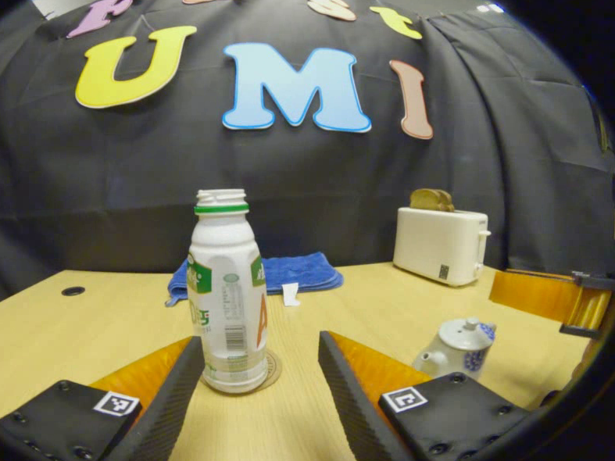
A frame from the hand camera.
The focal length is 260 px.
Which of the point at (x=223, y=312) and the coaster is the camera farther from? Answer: The coaster.
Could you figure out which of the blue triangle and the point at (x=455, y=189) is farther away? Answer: No blue triangle visible.
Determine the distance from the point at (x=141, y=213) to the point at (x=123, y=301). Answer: 248 millimeters.
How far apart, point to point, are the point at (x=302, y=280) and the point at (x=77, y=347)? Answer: 402 millimeters.
